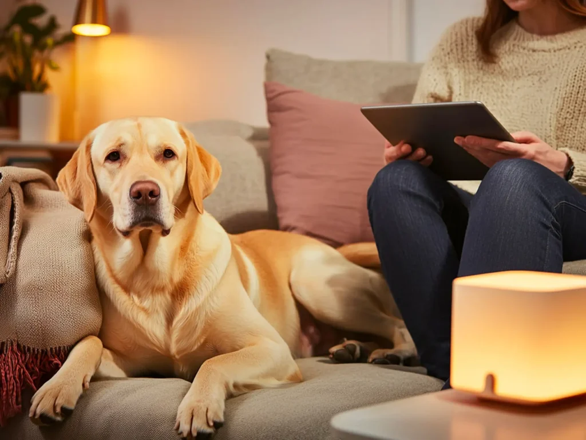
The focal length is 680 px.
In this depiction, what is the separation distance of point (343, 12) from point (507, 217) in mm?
1931

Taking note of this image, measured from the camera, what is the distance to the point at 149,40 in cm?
336

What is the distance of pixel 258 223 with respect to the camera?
2.02 metres

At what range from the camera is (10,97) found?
11.4ft

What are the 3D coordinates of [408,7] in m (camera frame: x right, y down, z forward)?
(0.47, -0.87, 2.78)

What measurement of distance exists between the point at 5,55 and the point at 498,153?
297 cm

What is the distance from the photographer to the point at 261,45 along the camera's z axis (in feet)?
10.1

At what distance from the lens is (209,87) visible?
3.24 m

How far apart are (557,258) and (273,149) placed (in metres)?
1.03

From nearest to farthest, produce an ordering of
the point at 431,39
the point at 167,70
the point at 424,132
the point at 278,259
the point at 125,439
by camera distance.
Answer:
the point at 125,439 < the point at 424,132 < the point at 278,259 < the point at 431,39 < the point at 167,70

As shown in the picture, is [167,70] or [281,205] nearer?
[281,205]

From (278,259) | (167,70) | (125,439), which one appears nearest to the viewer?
(125,439)

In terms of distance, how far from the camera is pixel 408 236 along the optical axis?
141 cm

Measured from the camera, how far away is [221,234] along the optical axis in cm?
146

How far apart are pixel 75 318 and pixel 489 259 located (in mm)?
765

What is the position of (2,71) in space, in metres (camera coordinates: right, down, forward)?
(-1.56, -0.79, 3.64)

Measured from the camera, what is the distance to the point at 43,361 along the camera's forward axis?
1.27m

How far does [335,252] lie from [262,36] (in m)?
1.58

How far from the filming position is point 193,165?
140 centimetres

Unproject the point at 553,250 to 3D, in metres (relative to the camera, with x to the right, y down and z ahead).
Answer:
(0.45, 0.05, 1.18)

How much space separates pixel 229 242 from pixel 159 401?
0.43 meters

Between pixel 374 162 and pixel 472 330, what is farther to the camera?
pixel 374 162

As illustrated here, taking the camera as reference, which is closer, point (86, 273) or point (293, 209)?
point (86, 273)
